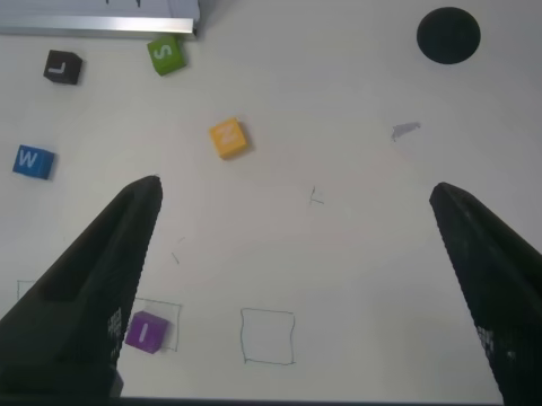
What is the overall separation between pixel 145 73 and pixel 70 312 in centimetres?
36.0

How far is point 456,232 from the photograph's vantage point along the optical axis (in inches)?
4.31

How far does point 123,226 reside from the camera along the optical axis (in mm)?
96

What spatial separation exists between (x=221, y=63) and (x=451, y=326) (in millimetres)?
333

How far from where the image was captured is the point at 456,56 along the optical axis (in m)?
0.353

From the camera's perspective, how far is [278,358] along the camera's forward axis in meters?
0.334

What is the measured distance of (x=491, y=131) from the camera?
0.343 m

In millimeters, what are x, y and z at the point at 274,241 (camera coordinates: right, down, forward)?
(4, 37, 348)

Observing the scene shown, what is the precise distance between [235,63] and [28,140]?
9.24 inches

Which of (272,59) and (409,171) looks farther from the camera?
(272,59)

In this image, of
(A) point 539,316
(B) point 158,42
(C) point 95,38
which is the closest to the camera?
(A) point 539,316

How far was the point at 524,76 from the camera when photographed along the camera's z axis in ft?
1.136

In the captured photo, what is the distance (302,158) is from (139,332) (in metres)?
0.223

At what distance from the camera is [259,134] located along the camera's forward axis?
363mm

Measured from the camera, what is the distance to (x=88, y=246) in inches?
3.50

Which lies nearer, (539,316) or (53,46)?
(539,316)

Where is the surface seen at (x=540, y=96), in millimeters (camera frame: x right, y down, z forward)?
(252, -100, 343)

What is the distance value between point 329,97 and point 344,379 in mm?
264

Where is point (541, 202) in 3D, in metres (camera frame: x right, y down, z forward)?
(0.245, -0.001, 0.331)

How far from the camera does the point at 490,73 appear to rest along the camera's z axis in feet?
1.146

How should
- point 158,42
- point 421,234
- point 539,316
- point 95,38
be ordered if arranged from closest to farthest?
point 539,316 < point 421,234 < point 158,42 < point 95,38

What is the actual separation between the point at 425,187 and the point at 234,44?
0.237 m

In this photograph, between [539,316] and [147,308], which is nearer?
[539,316]
